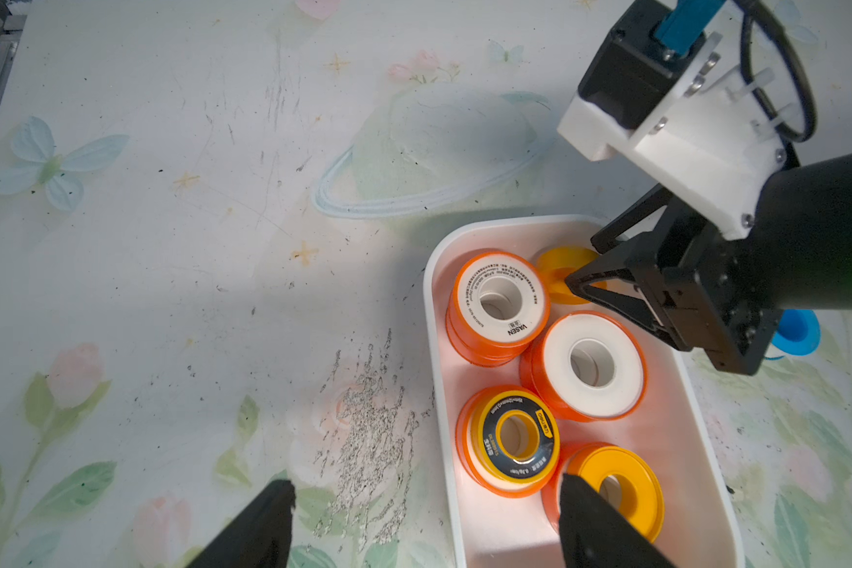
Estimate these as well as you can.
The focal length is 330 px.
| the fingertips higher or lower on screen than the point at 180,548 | higher |
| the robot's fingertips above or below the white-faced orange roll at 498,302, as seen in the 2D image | below |
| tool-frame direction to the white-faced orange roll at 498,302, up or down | down |
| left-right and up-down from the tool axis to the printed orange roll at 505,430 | right by 6 centimeters; down by 10 centimeters |
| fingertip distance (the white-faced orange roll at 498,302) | 18 centimeters |
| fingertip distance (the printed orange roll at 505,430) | 15 centimeters |
